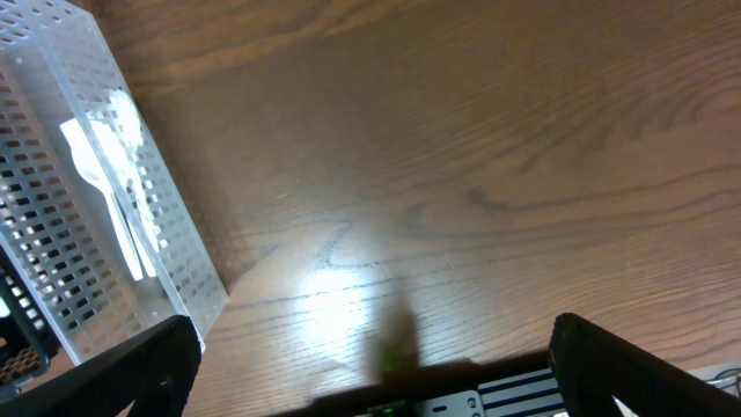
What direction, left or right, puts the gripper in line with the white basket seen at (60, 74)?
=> left
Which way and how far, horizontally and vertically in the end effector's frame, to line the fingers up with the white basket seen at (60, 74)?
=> Left by 9.2 in, up by 1.8 in.
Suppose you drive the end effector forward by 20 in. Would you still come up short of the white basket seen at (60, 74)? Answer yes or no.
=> No.
